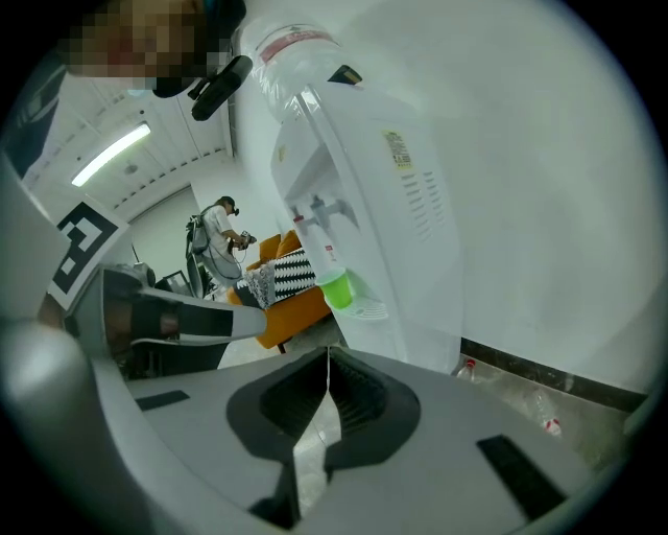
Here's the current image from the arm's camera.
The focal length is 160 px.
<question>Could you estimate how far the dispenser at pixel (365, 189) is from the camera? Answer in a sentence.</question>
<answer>It's about 18.1 centimeters away.</answer>
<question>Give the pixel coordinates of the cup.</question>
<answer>(336, 289)</answer>
